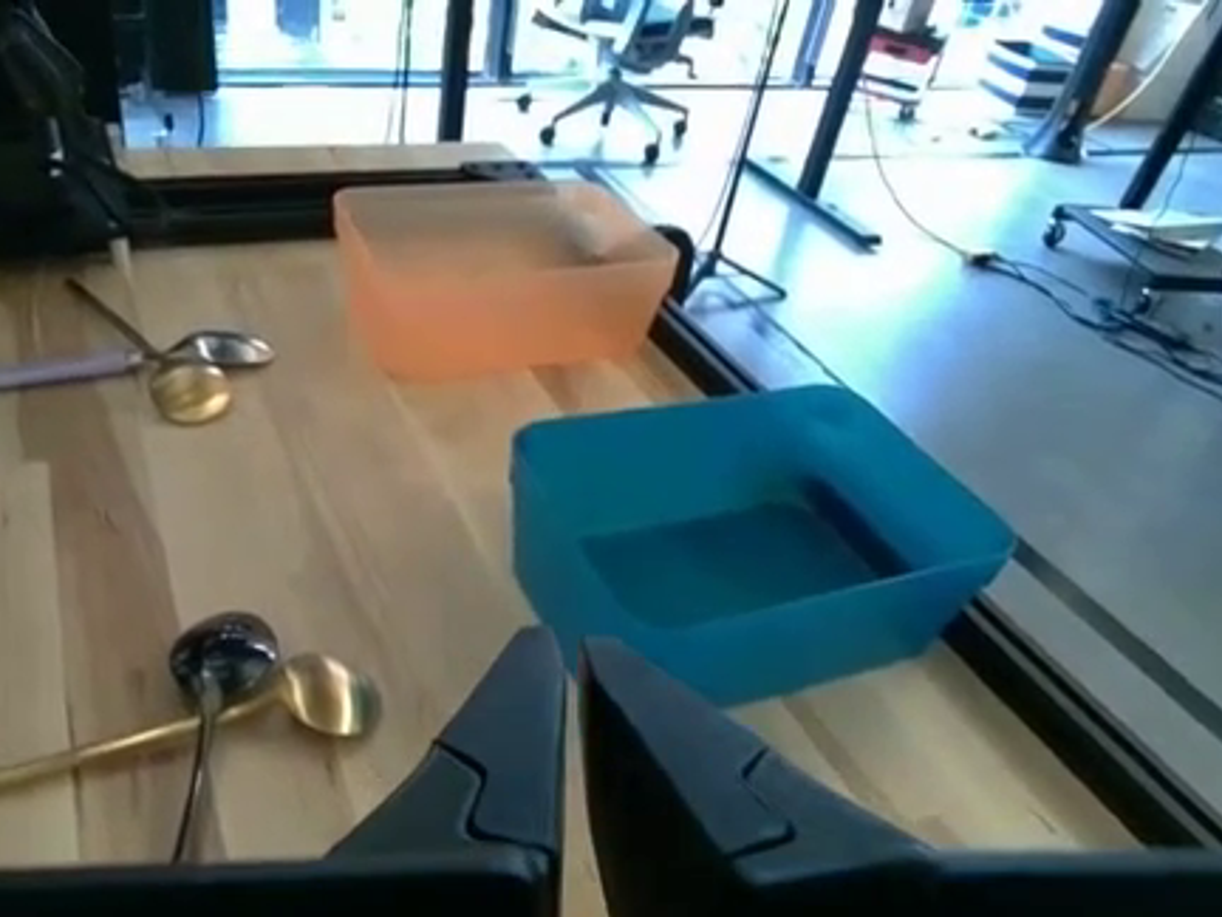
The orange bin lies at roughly 50.9 centimeters from the camera.
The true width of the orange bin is 19.1 centimeters.
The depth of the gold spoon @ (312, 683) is 34.5 centimeters.
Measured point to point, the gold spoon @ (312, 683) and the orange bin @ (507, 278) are 26.4 centimeters apart.
